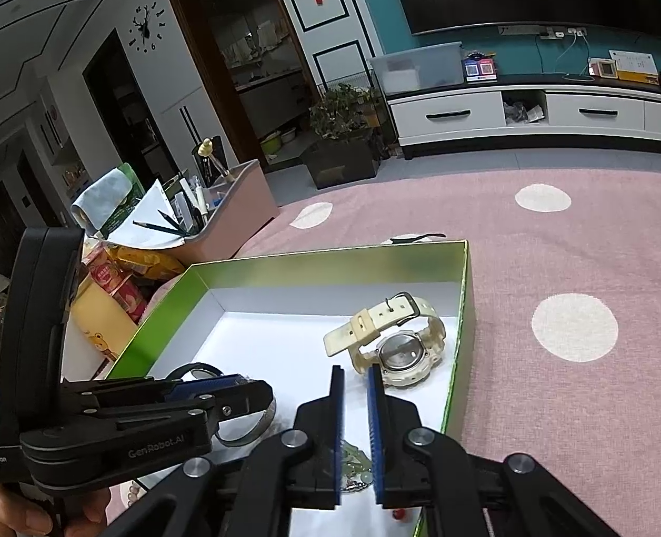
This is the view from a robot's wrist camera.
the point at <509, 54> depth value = 1344 mm
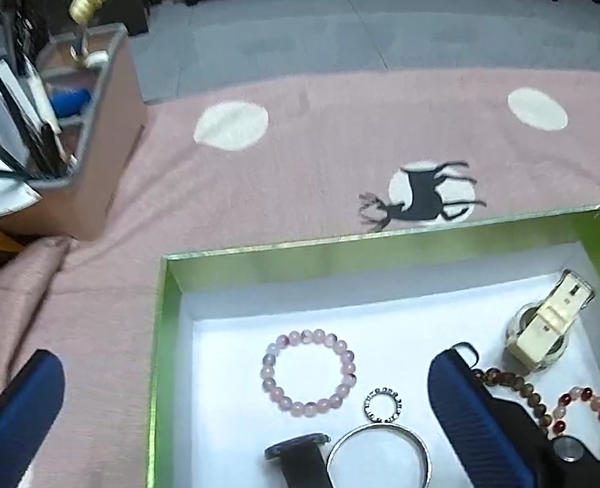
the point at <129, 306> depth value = 298 mm
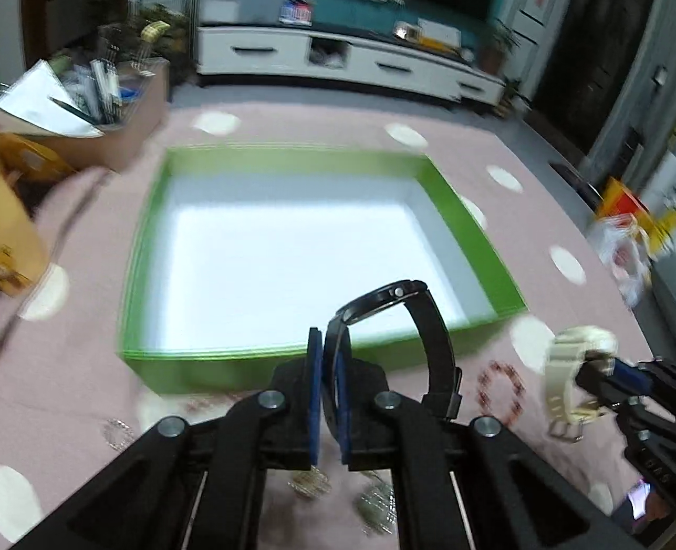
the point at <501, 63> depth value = 1843 mm
